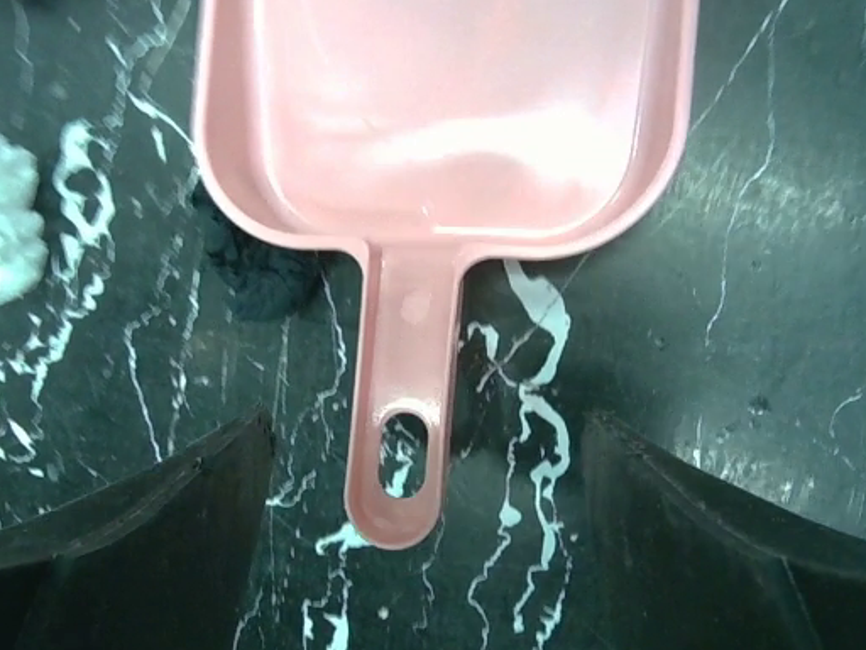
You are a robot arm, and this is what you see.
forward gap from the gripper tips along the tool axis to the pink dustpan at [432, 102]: 11 cm.
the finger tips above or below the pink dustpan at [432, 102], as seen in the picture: Below.
